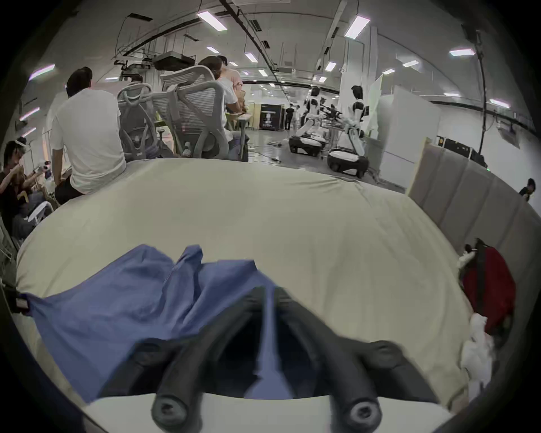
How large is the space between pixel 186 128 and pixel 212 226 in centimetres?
84.9

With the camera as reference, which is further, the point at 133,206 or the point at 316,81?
the point at 316,81

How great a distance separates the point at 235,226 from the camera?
1.246 ft

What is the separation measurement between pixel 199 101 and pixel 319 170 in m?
2.08

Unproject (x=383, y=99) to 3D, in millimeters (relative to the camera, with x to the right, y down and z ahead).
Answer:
(2134, -2205, 1980)

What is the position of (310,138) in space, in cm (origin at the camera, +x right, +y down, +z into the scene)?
(89.4, -172.7, 321.6)

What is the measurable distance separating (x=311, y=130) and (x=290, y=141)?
0.71m

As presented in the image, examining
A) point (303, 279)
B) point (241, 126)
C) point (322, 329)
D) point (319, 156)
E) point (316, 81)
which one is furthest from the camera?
point (316, 81)

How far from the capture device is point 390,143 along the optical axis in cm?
198.3

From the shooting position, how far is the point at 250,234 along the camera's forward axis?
1.184 feet

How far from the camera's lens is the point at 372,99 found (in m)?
2.24

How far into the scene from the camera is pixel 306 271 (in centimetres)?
28.8

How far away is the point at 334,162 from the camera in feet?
7.83

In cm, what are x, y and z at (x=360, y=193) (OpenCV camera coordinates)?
(38.9, -9.9, 61.8)

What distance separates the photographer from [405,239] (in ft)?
1.25

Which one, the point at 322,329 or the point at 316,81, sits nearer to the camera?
the point at 322,329

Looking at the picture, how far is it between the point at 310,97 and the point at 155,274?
3604 mm

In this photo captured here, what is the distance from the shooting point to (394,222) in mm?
456

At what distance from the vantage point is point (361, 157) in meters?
2.23

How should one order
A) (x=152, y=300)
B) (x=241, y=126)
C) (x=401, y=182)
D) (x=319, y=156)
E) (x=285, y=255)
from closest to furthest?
(x=152, y=300), (x=285, y=255), (x=241, y=126), (x=401, y=182), (x=319, y=156)

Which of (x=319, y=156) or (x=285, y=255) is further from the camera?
(x=319, y=156)

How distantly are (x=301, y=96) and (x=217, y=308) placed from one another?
7663mm

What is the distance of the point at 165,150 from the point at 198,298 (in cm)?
130.1
